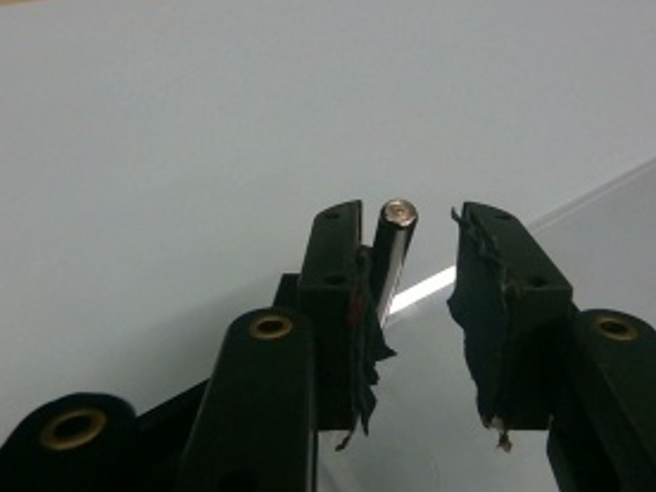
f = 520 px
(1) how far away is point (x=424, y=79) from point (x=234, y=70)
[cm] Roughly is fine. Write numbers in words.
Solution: Eight centimetres
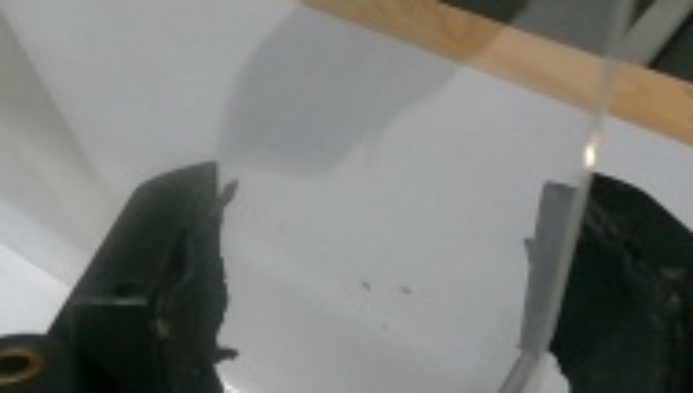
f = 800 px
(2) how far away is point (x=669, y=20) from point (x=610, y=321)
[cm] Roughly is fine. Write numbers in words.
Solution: One hundred sixty centimetres
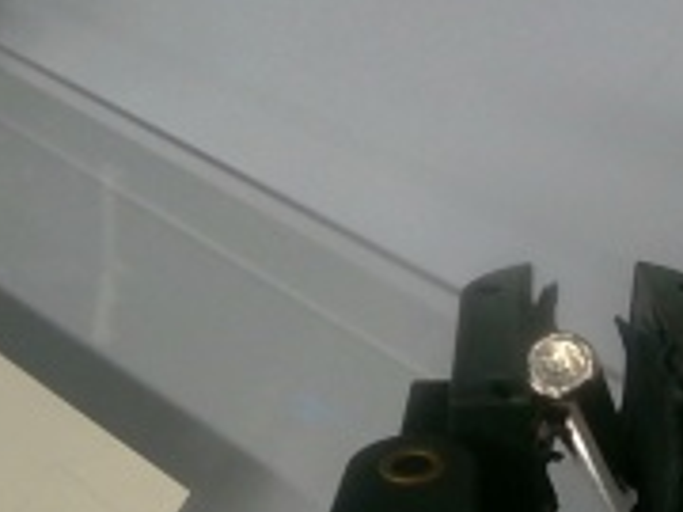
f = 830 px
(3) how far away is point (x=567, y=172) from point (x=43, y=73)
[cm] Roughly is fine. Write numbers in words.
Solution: Twenty centimetres
